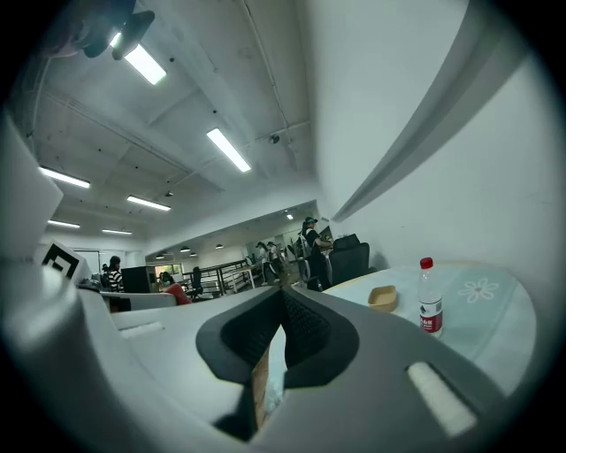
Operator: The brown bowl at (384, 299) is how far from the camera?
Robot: 0.48 m
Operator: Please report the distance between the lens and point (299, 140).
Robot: 2.56 m
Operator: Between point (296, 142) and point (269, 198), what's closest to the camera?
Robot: point (296, 142)
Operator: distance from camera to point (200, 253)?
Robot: 5.47 m
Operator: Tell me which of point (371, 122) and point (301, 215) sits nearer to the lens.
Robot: point (371, 122)
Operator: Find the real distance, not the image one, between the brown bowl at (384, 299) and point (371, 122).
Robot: 1.07 m
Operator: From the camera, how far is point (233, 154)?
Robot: 2.15 m
